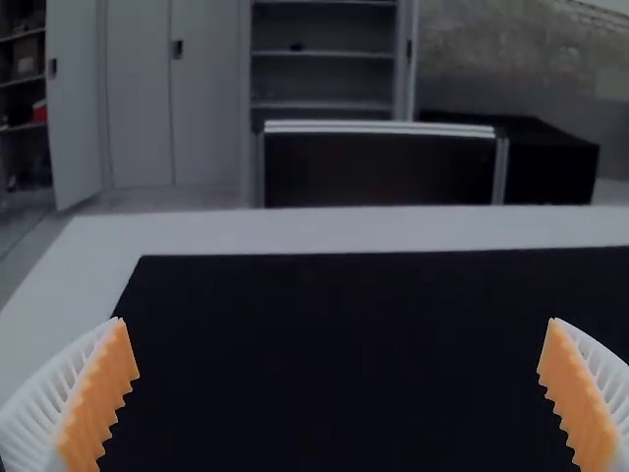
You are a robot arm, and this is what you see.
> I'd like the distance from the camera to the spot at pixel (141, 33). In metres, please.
Approx. 3.19 m.
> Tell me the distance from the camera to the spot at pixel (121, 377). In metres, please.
Approx. 0.11 m.
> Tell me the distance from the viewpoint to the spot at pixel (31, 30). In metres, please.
Approx. 3.10 m.
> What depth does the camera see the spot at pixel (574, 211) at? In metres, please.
Approx. 1.15 m.
